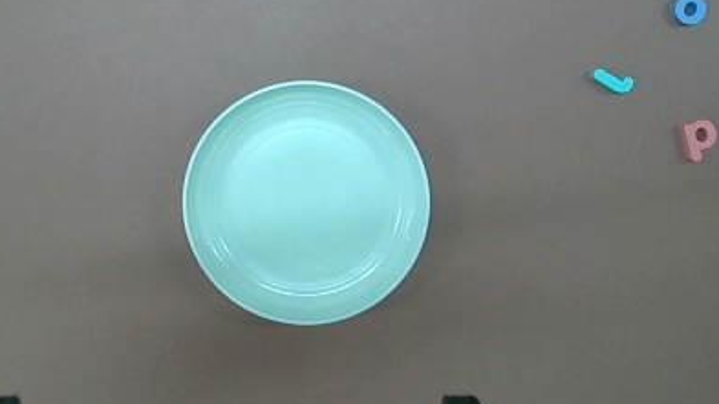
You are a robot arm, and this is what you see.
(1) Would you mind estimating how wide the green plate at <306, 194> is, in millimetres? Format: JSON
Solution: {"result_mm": 196}
